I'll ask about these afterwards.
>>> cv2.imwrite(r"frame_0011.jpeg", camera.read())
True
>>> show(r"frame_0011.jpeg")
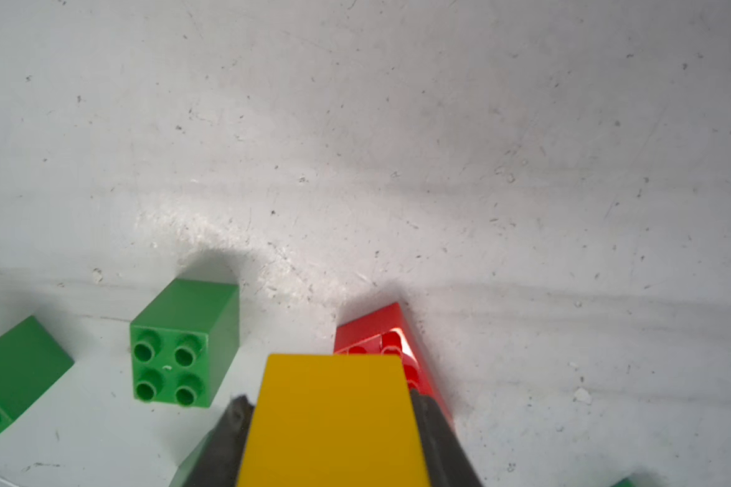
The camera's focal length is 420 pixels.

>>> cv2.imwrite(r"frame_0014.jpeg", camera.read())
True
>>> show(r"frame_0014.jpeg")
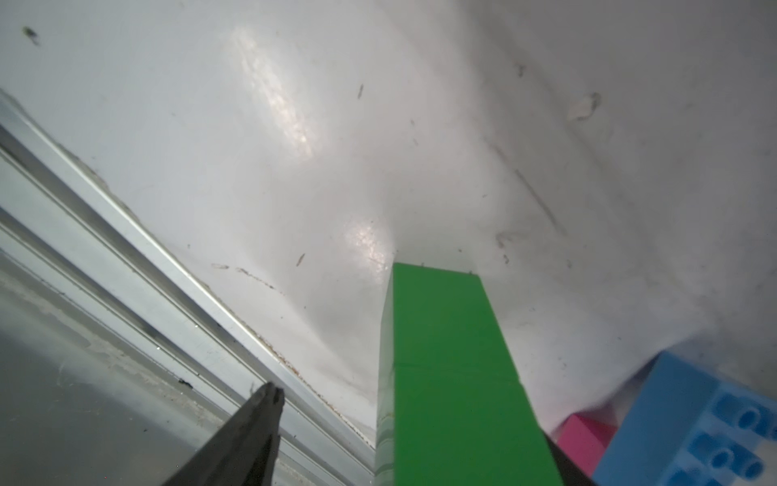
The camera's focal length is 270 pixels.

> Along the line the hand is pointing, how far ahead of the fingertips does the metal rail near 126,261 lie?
Roughly 2.8 cm.
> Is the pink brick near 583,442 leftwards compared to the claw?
no
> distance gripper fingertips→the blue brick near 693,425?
About 11.5 cm from the blue brick near 693,425.
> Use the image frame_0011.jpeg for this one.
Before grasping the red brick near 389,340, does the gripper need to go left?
no
